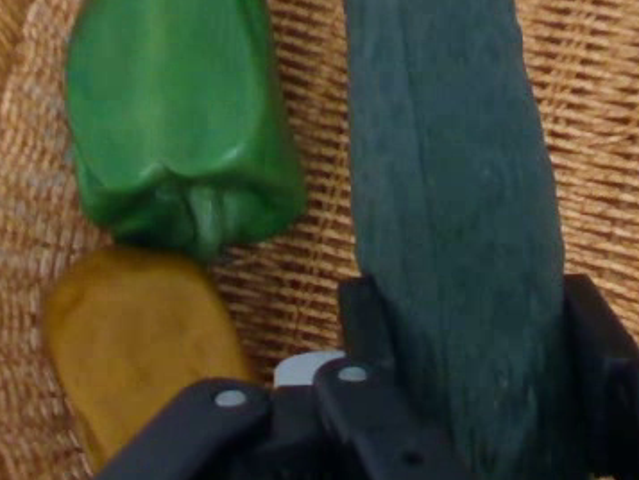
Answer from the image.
The z-distance from the camera to the spot at [101, 382] is 11.5 inches.
In camera coordinates, the spot at [185, 271] has a depth of 12.0 inches.
Between the spot at [339, 251] and the spot at [378, 373], the distance is 7.7 inches.
